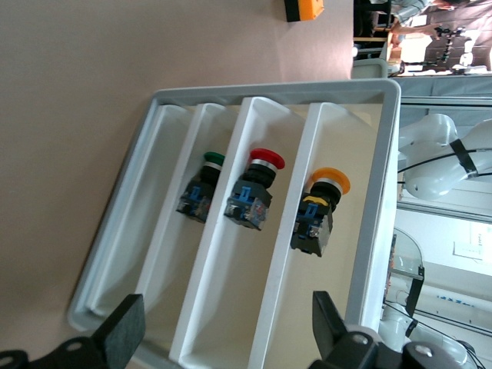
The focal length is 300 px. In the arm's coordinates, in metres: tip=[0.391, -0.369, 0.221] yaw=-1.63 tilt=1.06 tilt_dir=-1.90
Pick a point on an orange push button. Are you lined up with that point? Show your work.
Orange push button: pixel (330, 231)
Going straight down, the gripper lands at: (24, 219)
Error right in the picture ~ 0.134 m
Error up in the picture ~ -0.014 m
Picture right, in the arm's axes = (cos(yaw), sin(yaw)) = (cos(-1.63), sin(-1.63)) = (-0.059, -0.998)
Picture up, in the arm's axes = (-sin(yaw), cos(yaw)) = (0.998, -0.059)
Move = error right * picture right + error up * picture up = 0.134 * (-0.059, -0.998) + (-0.014) * (0.998, -0.059) = (-0.022, -0.133) m
New position = tip + move = (0.391, -0.369) + (-0.022, -0.133) = (0.369, -0.502) m
Distance to move = sqrt((-0.022)**2 + (-0.133)**2) = 0.135 m
Lined up (within 0.02 m)? 0.135 >= 0.02, so no
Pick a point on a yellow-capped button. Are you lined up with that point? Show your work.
Yellow-capped button: pixel (319, 214)
Going straight down, the gripper lands at: (24, 219)
Error right in the picture ~ 0.120 m
Error up in the picture ~ 0.007 m
Picture right, in the arm's axes = (cos(yaw), sin(yaw)) = (cos(-1.63), sin(-1.63)) = (-0.059, -0.998)
Picture up, in the arm's axes = (-sin(yaw), cos(yaw)) = (0.998, -0.059)
Move = error right * picture right + error up * picture up = 0.120 * (-0.059, -0.998) + 0.007 * (0.998, -0.059) = (0.000, -0.120) m
New position = tip + move = (0.391, -0.369) + (0.000, -0.120) = (0.391, -0.489) m
Distance to move = sqrt(0.000**2 + (-0.120)**2) = 0.120 m
Lined up (within 0.02 m)? 0.120 >= 0.02, so no
